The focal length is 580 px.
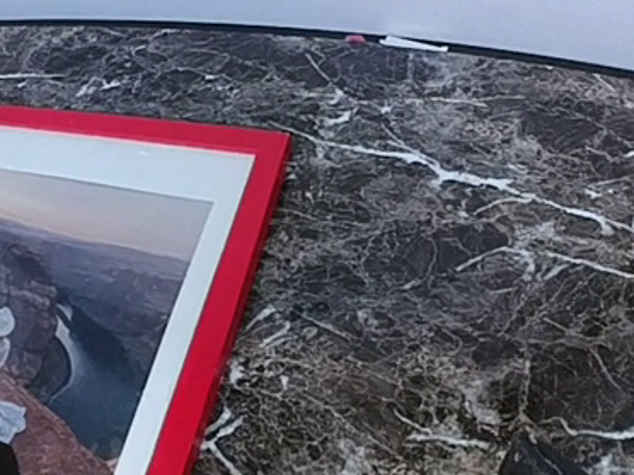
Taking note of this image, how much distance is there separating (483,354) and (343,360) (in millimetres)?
88

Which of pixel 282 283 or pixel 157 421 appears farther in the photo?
pixel 282 283

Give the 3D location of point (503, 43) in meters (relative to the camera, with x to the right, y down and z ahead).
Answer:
(0.183, -0.182, 0.522)

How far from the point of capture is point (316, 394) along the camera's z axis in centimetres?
34.7

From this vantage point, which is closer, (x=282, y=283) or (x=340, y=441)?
(x=340, y=441)

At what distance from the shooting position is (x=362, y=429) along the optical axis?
334mm

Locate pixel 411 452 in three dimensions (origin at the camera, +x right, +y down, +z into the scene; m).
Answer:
(0.057, 0.125, 0.325)

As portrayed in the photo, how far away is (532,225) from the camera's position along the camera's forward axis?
404 mm

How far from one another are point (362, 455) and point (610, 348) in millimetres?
176

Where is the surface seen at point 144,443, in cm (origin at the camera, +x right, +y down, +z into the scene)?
(-10.0, 12.4, 32.3)

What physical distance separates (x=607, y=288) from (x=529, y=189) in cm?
9.6

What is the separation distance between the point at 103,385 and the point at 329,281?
162 mm

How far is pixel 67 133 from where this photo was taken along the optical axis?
46.4cm

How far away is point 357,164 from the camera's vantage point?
441mm

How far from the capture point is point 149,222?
0.409 m

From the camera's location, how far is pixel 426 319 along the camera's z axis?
370 millimetres

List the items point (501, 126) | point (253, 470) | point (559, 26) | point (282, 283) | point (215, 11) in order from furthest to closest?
point (215, 11)
point (559, 26)
point (501, 126)
point (282, 283)
point (253, 470)

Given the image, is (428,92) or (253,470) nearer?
(253,470)

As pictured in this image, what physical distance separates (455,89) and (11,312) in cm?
39.6

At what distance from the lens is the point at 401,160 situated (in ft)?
1.443

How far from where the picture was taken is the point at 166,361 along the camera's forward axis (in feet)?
1.153

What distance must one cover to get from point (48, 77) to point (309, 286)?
349mm

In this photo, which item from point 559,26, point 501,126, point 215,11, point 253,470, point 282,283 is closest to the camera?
point 253,470
